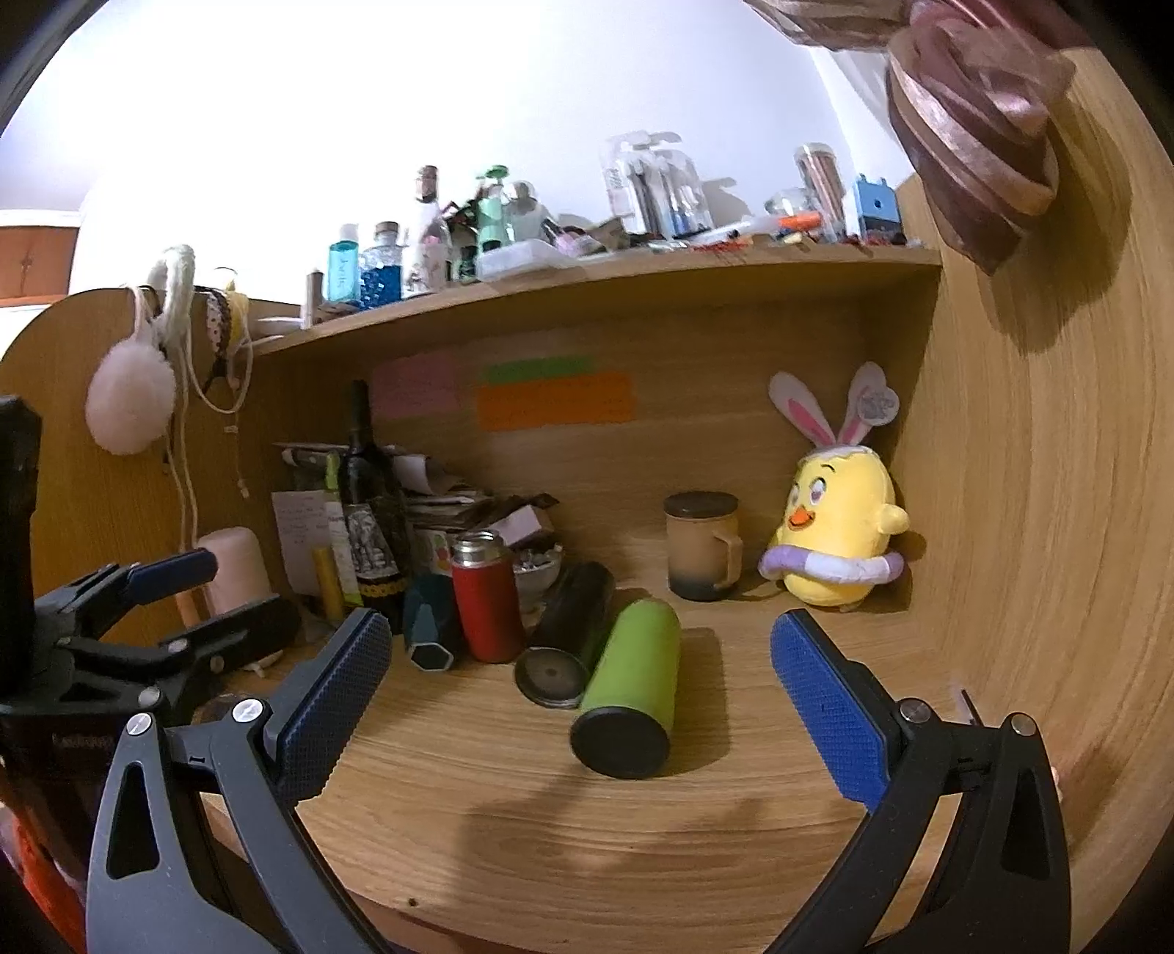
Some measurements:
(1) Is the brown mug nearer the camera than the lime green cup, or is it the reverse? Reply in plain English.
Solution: Should be the lime green cup.
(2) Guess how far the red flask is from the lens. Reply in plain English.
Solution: Maybe 40.2 centimeters.
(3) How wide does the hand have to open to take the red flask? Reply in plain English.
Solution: 5.9 centimeters wide.
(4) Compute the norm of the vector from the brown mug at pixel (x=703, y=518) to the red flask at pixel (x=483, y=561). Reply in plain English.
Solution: It comes to 24.1 centimeters.
